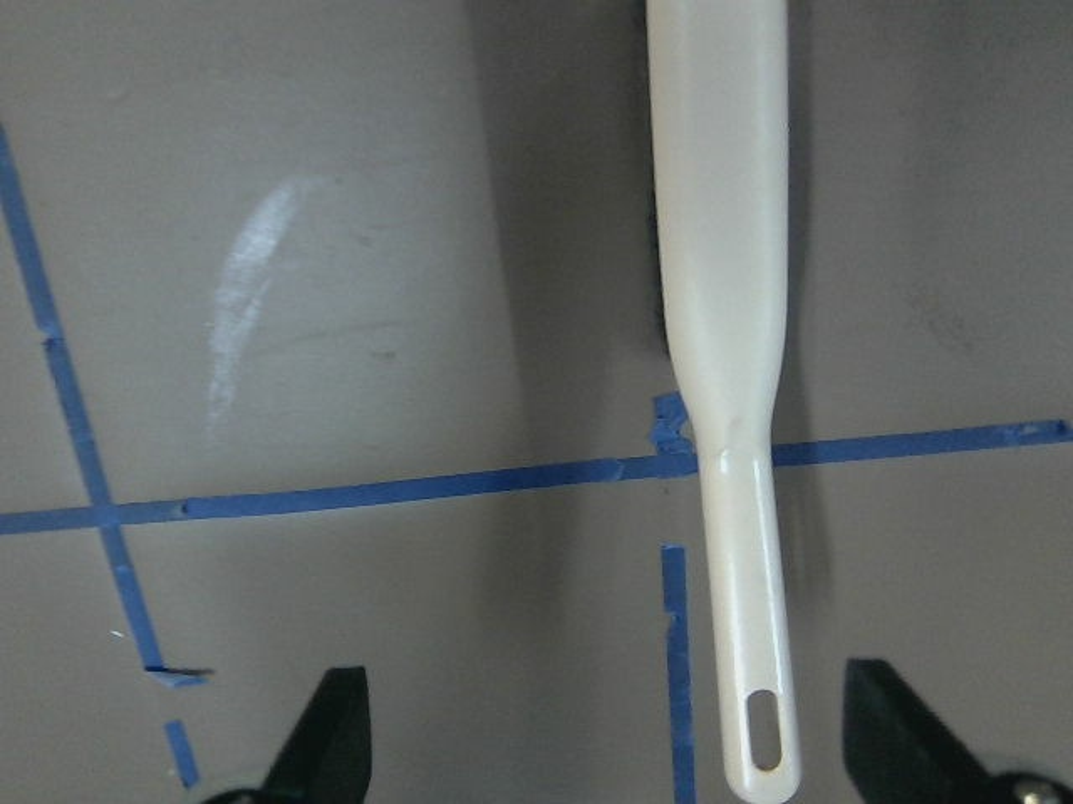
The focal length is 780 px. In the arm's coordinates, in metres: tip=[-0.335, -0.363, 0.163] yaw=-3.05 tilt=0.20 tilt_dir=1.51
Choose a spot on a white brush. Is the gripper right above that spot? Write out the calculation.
White brush: pixel (716, 51)
Spot straight below the gripper: (585, 426)
Gap right in the picture ≈ 0.035 m
Gap up in the picture ≈ 0.130 m
Picture right, in the arm's axes = (cos(yaw), sin(yaw)) = (cos(-3.05), sin(-3.05)) = (-0.996, -0.091)
Picture up, in the arm's axes = (-sin(yaw), cos(yaw)) = (0.091, -0.996)
Move = gap right × picture right + gap up × picture up = 0.035 × (-0.996, -0.091) + 0.130 × (0.091, -0.996) = (-0.023, -0.133) m
New position = tip + move = (-0.335, -0.363) + (-0.023, -0.133) = (-0.358, -0.496) m
Distance to move = √((-0.023)² + (-0.133)²) = 0.135 m
Lined up (within 0.02 m)? 0.135 ≥ 0.02, so no
